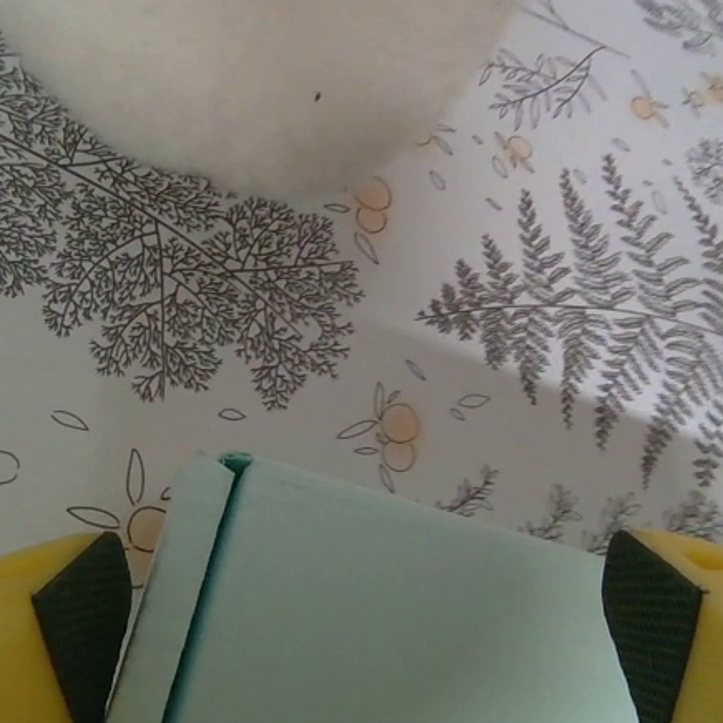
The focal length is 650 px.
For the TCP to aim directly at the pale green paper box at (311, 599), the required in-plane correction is 0.8 cm to the left and 0.6 cm down.
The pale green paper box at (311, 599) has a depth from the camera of 9.4 cm.
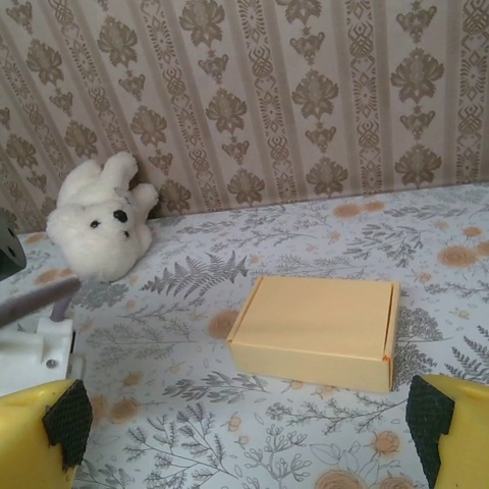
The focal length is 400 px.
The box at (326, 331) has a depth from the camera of 36.5 cm.
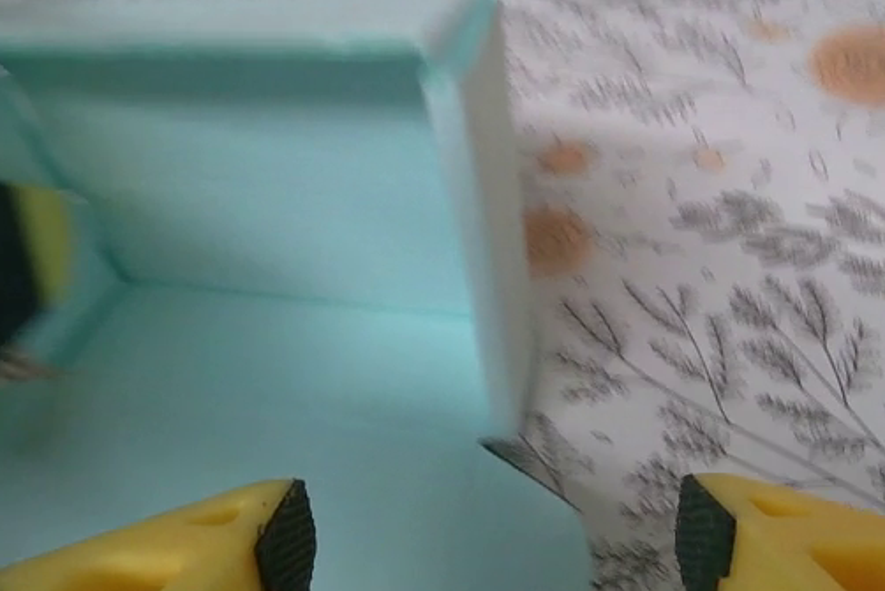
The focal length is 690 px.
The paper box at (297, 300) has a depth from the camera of 22.2 cm.
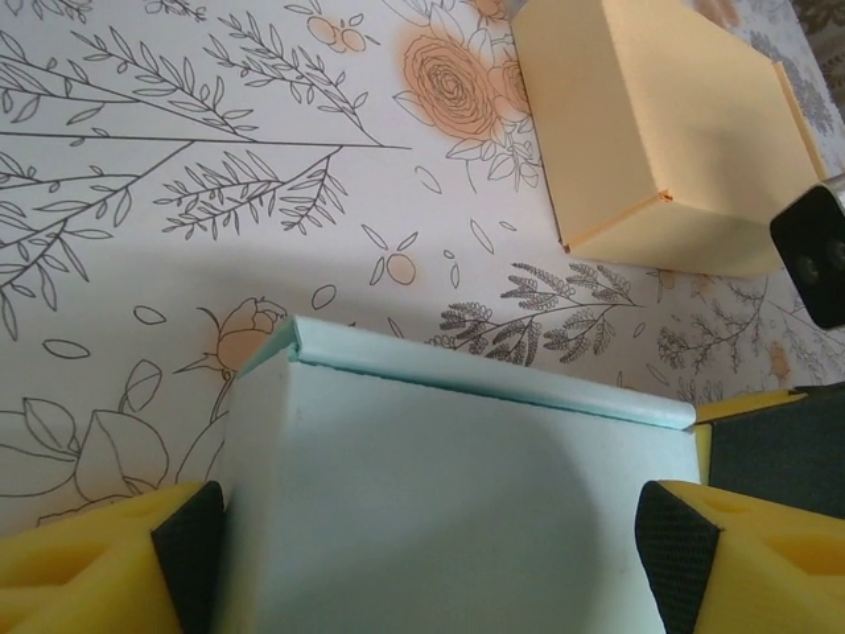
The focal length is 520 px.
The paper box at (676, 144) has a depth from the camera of 16.9 cm.
